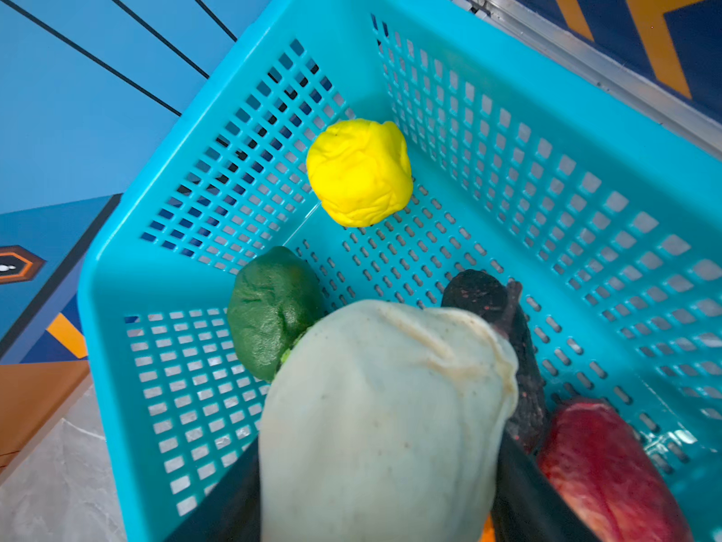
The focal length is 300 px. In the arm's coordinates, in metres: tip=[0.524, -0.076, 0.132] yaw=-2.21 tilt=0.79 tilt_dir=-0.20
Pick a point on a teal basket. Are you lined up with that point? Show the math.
Teal basket: pixel (668, 266)
Going straight down, the gripper lands at: (386, 439)
Error right in the picture ≈ 0.091 m
Error up in the picture ≈ 0.052 m
Picture right, in the arm's axes = (cos(yaw), sin(yaw)) = (cos(-2.21), sin(-2.21)) = (-0.597, -0.803)
Picture up, in the arm's axes = (-sin(yaw), cos(yaw)) = (0.803, -0.597)
Move = error right × picture right + error up × picture up = 0.091 × (-0.597, -0.803) + 0.052 × (0.803, -0.597) = (-0.013, -0.104) m
New position = tip + move = (0.524, -0.076) + (-0.013, -0.104) = (0.511, -0.180) m
Length of the move = √((-0.013)² + (-0.104)²) = 0.105 m
Lined up (within 0.02 m)? 0.105 ≥ 0.02, so no
